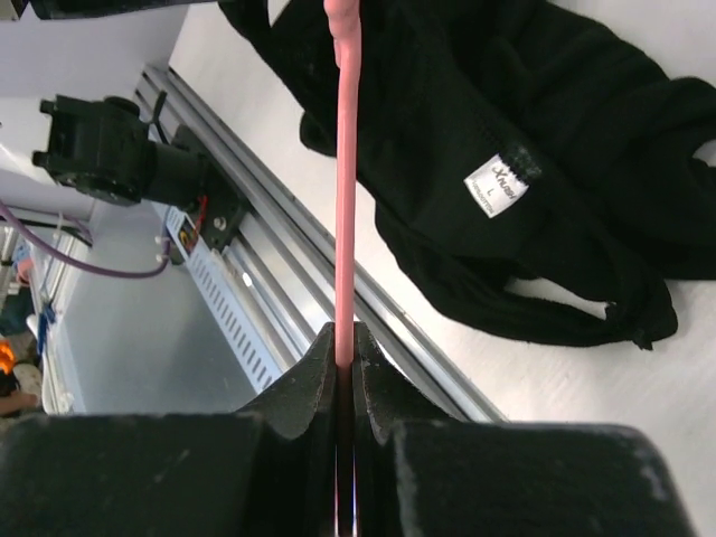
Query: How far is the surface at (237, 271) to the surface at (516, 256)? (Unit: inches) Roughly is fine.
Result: 12 inches
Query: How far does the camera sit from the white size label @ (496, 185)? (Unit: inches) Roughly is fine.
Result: 8 inches
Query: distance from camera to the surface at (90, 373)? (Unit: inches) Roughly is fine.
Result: 27 inches
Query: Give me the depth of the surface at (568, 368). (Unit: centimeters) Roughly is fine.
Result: 22 centimeters
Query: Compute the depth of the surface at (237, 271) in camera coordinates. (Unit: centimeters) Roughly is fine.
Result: 43 centimeters
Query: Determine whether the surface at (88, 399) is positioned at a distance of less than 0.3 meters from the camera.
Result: nope
